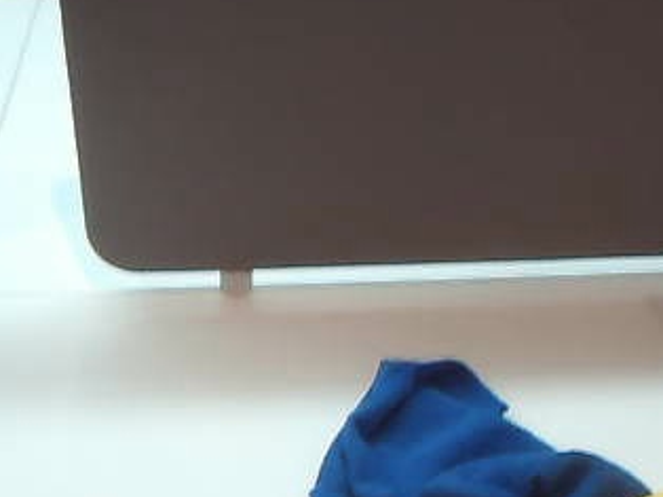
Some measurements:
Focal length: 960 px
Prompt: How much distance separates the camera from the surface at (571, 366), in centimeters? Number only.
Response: 63.5

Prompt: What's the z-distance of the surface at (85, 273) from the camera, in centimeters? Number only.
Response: 70.8

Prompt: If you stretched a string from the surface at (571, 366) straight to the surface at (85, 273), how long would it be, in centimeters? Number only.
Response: 35.4

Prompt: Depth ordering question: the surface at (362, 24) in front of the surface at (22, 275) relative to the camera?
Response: Yes.

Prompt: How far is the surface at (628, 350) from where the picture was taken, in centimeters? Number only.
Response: 65.6

